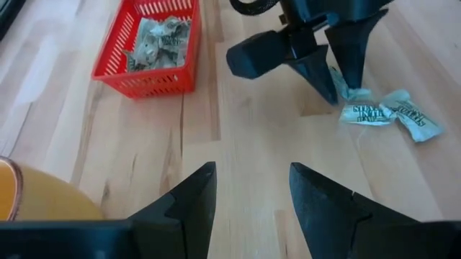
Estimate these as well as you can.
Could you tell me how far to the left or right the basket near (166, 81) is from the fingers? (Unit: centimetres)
That's 8.5 cm to the left.
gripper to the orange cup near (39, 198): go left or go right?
My answer: left.
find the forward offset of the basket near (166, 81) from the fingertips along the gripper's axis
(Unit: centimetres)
Still 16.8 cm.
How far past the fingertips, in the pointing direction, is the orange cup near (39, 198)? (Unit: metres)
About 0.033 m, forward only.
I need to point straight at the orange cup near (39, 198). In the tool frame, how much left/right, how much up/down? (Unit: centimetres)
Move 13.9 cm to the left and 3.9 cm down.
